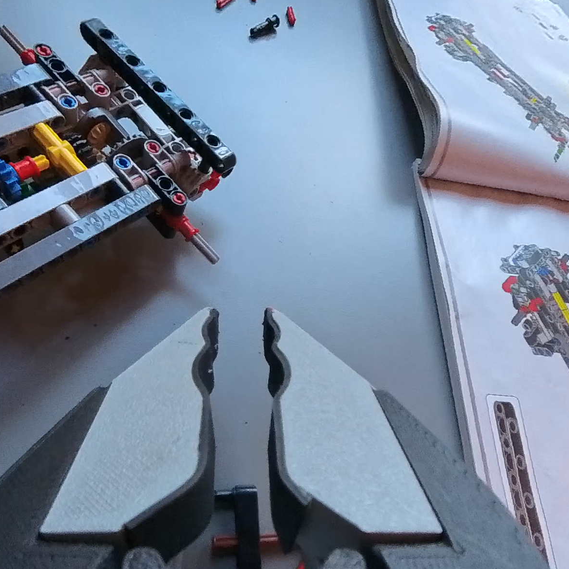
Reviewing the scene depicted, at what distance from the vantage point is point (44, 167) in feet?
0.49

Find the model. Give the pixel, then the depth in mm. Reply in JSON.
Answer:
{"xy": [5, 168], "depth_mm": 137}

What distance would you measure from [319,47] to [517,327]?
0.24 m

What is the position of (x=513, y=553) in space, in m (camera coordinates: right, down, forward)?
(0.036, 0.043, 0.059)

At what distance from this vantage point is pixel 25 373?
0.14m

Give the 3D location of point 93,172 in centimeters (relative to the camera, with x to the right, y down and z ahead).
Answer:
(-7.5, -4.2, 15.2)

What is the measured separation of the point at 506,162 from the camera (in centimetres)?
26.7

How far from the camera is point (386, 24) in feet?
1.15

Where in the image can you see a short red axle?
(268,538)

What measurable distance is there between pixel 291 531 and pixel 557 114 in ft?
1.15

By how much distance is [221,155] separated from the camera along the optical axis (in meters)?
0.18

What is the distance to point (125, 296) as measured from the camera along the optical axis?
0.569 feet

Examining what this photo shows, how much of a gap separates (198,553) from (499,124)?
0.971 feet

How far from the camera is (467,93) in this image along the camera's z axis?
0.30m

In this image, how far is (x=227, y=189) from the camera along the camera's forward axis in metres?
0.23

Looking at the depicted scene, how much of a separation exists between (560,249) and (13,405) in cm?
30.9
